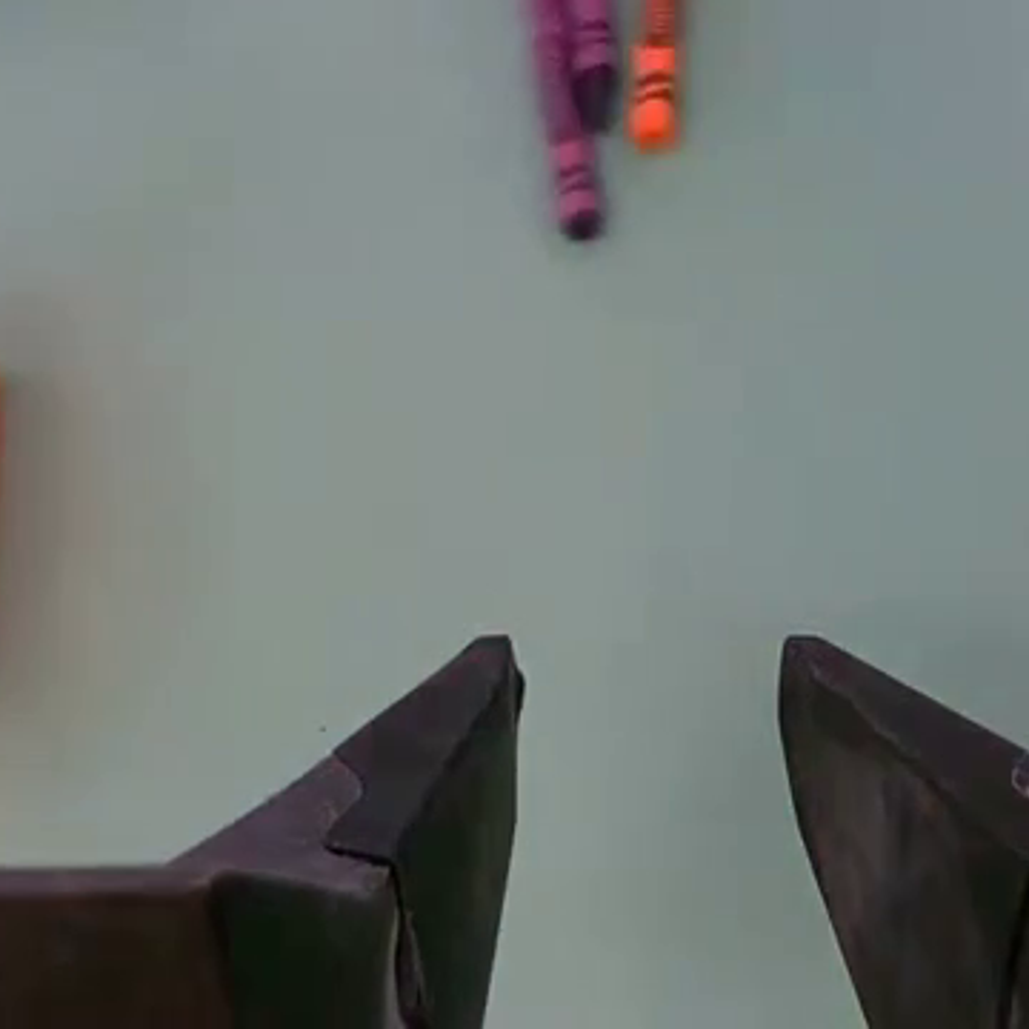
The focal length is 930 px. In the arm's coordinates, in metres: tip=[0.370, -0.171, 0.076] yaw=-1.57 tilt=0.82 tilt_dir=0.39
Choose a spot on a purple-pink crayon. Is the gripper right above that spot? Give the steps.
Purple-pink crayon: pixel (570, 144)
Going straight down, the gripper lands at: (754, 758)
Gap right in the picture ≈ -0.025 m
Gap up in the picture ≈ 0.128 m
Picture right, in the arm's axes = (cos(yaw), sin(yaw)) = (cos(-1.57), sin(-1.57)) = (0.001, -1.000)
Picture up, in the arm's axes = (-sin(yaw), cos(yaw)) = (1.000, 0.001)
Move = gap right · picture right + gap up · picture up = -0.025 · (0.001, -1.000) + 0.128 · (1.000, 0.001) = (0.128, 0.025) m
New position = tip + move = (0.370, -0.171) + (0.128, 0.025) = (0.498, -0.146) m
Length of the move = √(0.128² + 0.025²) = 0.130 m
Lined up (within 0.02 m)? 0.130 ≥ 0.02, so no
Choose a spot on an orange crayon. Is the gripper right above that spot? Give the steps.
Orange crayon: pixel (653, 118)
Going straight down, the gripper lands at: (754, 758)
Gap right in the picture ≈ -0.006 m
Gap up in the picture ≈ 0.128 m
Picture right, in the arm's axes = (cos(yaw), sin(yaw)) = (cos(-1.57), sin(-1.57)) = (0.001, -1.000)
Picture up, in the arm's axes = (-sin(yaw), cos(yaw)) = (1.000, 0.001)
Move = gap right · picture right + gap up · picture up = -0.006 · (0.001, -1.000) + 0.128 · (1.000, 0.001) = (0.128, 0.006) m
New position = tip + move = (0.370, -0.171) + (0.128, 0.006) = (0.498, -0.165) m
Length of the move = √(0.128² + 0.006²) = 0.128 m
Lined up (within 0.02 m)? 0.128 ≥ 0.02, so no
